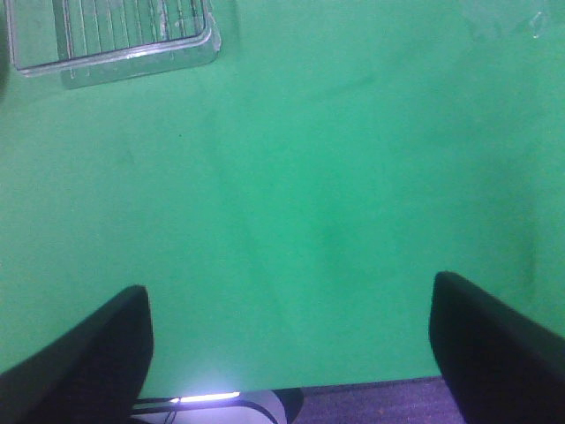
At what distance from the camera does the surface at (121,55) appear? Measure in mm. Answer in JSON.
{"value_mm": 291}
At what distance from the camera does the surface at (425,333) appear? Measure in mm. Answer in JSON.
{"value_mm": 299}
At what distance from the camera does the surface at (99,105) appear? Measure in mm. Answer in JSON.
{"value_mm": 332}
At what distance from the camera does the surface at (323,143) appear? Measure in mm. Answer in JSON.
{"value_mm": 318}
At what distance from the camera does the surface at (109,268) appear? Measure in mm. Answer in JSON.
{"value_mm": 318}
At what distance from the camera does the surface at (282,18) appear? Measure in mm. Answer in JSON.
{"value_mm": 331}
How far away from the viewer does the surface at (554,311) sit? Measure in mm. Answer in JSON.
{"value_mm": 295}
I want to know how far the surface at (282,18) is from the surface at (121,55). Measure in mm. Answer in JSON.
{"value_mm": 120}
